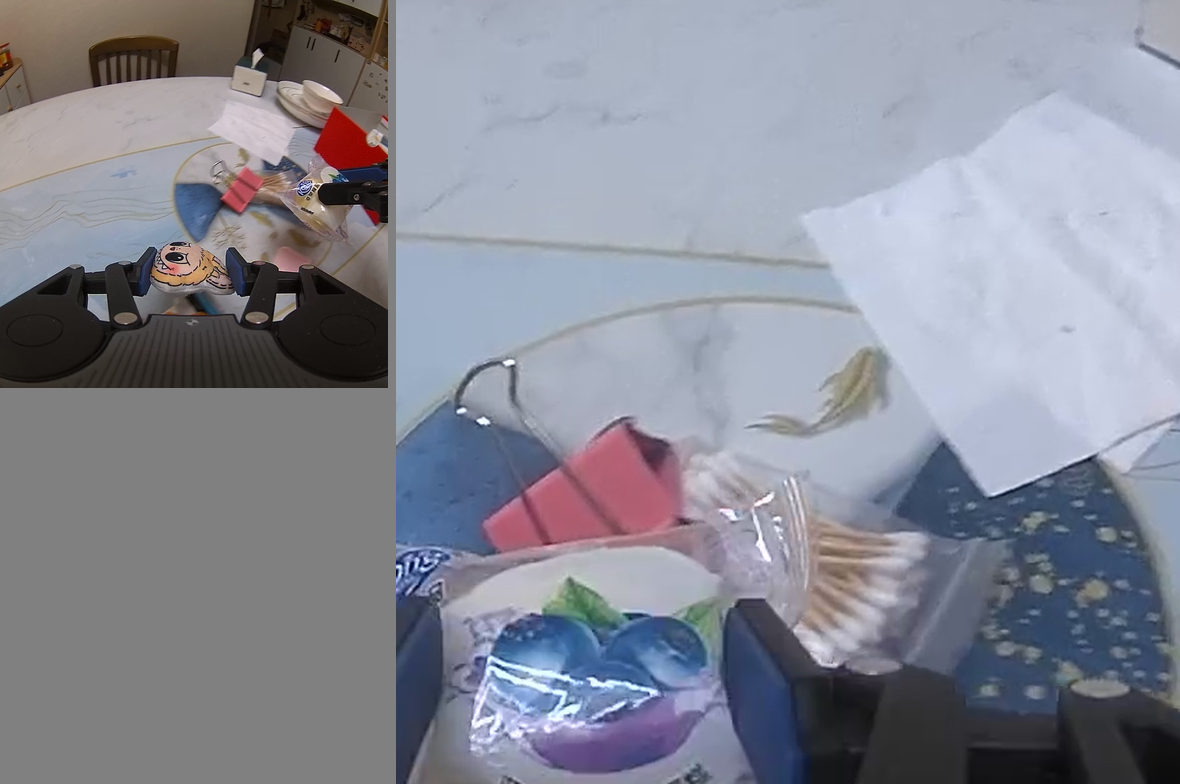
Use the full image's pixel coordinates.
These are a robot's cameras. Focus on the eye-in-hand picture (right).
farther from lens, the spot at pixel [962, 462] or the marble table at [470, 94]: the marble table at [470, 94]
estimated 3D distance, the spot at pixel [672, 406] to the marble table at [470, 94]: 23 cm
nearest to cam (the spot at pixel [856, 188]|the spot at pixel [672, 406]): the spot at pixel [672, 406]
